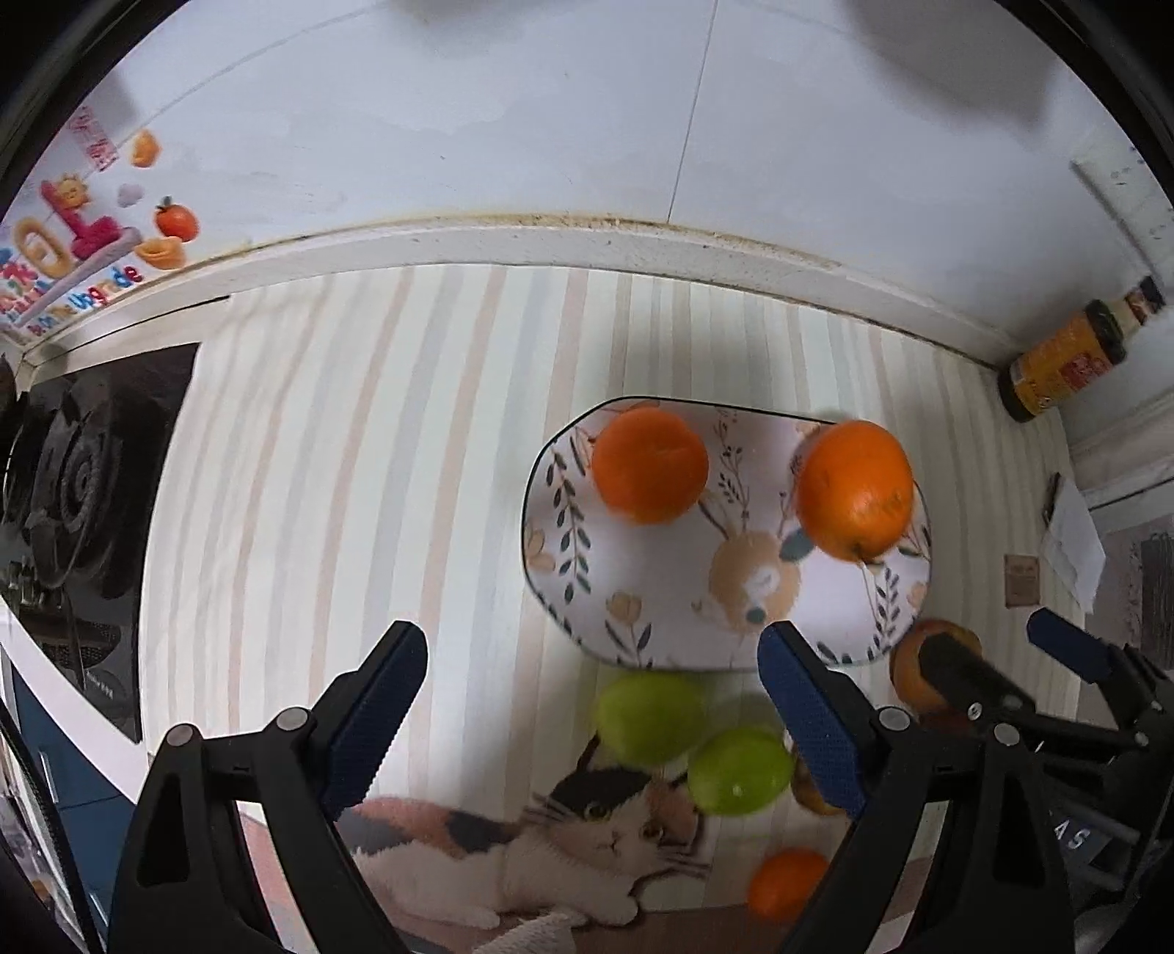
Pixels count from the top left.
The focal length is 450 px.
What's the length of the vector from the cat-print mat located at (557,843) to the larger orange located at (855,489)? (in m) approx. 0.277 m
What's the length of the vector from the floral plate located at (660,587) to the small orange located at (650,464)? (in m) approx. 0.079 m
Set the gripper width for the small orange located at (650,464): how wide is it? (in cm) approx. 6.2 cm
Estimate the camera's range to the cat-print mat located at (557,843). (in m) approx. 0.225 m
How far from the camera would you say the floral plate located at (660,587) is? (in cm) approx. 26.0 cm
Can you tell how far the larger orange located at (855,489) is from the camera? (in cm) approx. 20.9 cm
